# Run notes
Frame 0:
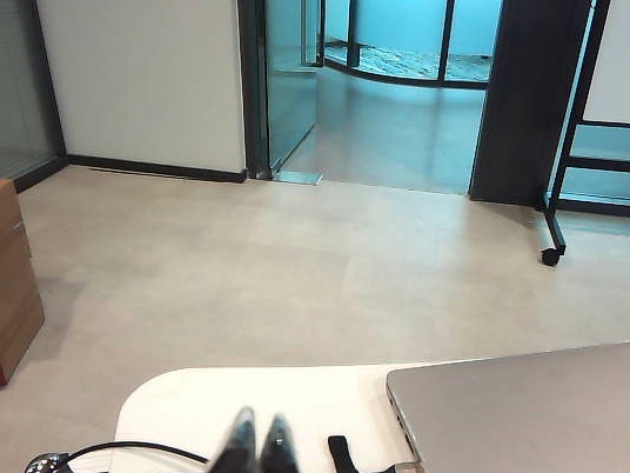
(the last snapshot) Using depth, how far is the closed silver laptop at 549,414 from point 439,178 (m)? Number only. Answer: 2.40
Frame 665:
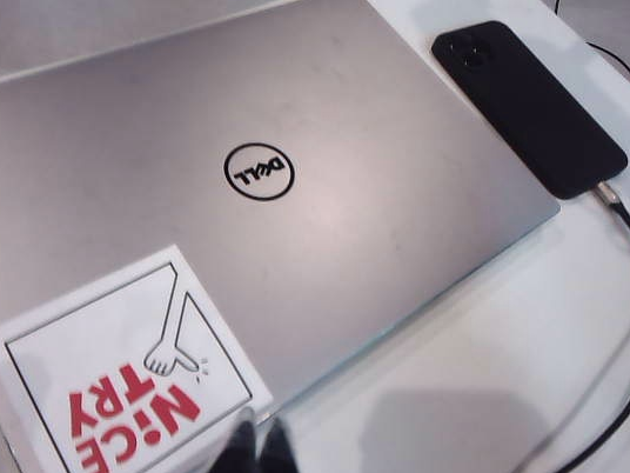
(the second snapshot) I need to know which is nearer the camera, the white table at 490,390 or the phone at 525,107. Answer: white table
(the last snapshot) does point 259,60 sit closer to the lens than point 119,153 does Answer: nope
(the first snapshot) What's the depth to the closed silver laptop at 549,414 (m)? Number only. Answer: 0.39
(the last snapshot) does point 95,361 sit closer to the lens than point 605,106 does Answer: yep
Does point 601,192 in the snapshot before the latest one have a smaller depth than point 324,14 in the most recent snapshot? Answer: nope
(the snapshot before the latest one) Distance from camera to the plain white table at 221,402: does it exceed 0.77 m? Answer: nope
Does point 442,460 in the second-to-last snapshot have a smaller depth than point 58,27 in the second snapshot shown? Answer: yep
